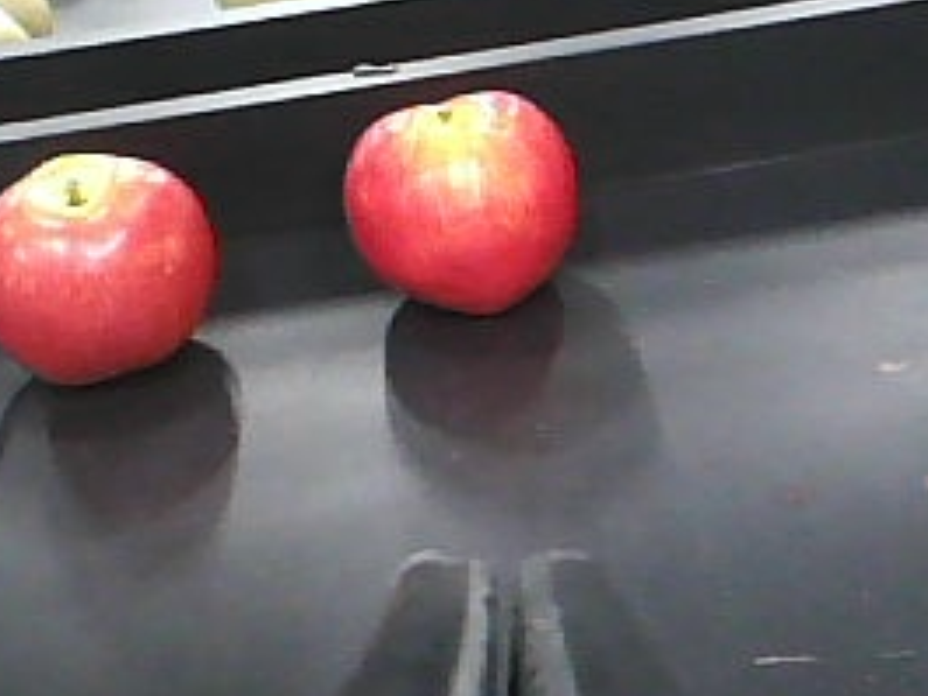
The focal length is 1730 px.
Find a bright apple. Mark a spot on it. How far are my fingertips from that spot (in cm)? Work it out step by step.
Where the fingertips would meet: pixel (497, 687), depth ≈ 12.0 cm
Bright apple: pixel (99, 253), depth ≈ 69.5 cm
Ahead = object depth - fingertip depth = 69.5 - 12.0 = 57.5 cm
Right of the fingertips ≈ -15.8 cm
Down from the fingertips ≈ -3.1 cm
Distance = √(ahead² + right² + down²) = √(57.5² + (-15.8)² + (-3.1)²) = 59.7 cm
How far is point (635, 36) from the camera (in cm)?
82.8
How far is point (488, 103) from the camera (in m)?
0.737
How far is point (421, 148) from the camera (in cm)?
71.8
